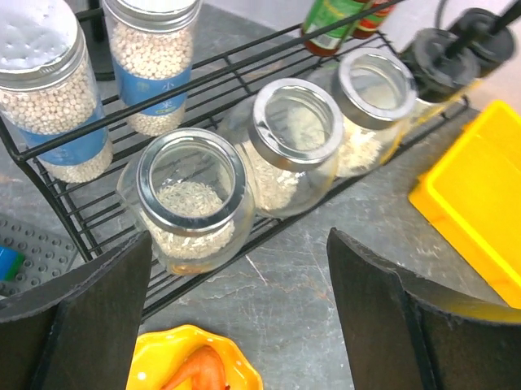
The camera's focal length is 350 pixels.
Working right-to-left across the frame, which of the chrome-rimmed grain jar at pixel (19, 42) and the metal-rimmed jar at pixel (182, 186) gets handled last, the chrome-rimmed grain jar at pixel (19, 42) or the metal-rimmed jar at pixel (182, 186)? the chrome-rimmed grain jar
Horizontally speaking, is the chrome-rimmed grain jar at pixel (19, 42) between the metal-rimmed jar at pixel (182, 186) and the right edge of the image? no
